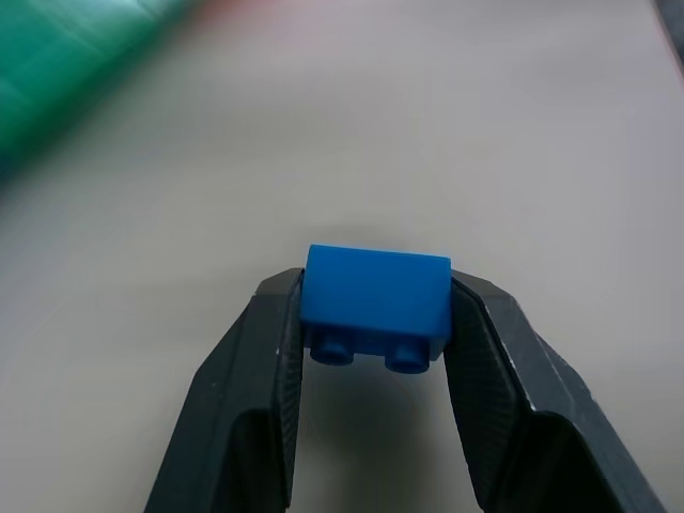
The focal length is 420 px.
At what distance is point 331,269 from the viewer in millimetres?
91

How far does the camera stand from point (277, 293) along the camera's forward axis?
3.18 inches

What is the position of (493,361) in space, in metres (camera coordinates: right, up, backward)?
(0.024, -0.016, -0.066)

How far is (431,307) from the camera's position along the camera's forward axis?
8.6 centimetres

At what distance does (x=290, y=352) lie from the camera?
0.07 m

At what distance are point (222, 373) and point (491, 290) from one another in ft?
0.17

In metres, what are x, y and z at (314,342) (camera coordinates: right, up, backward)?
(-0.006, -0.018, -0.090)

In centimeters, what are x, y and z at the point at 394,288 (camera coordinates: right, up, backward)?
(1.1, -0.6, -8.8)

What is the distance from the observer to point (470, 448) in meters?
0.07

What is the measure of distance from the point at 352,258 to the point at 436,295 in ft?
0.06

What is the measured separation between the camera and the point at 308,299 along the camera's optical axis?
0.09m

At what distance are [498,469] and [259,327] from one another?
0.144 feet

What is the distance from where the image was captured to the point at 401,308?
0.09 meters

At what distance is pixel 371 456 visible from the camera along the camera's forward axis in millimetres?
85

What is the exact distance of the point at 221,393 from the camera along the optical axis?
0.205ft

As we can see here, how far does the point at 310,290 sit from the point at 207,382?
0.03 metres

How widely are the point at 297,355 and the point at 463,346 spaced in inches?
1.25
